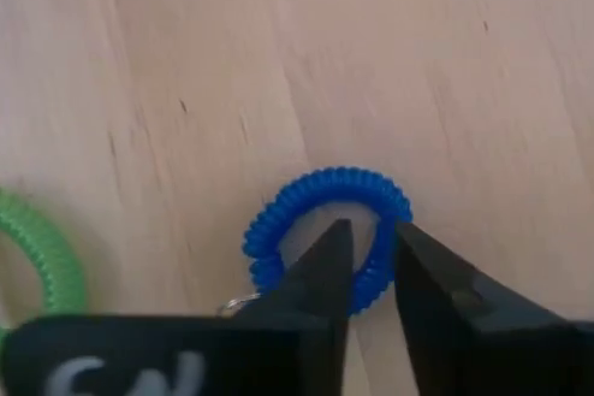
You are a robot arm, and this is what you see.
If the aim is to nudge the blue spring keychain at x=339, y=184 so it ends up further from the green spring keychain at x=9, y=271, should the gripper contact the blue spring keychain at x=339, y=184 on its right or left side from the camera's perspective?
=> left
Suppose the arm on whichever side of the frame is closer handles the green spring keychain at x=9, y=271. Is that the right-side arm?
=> no
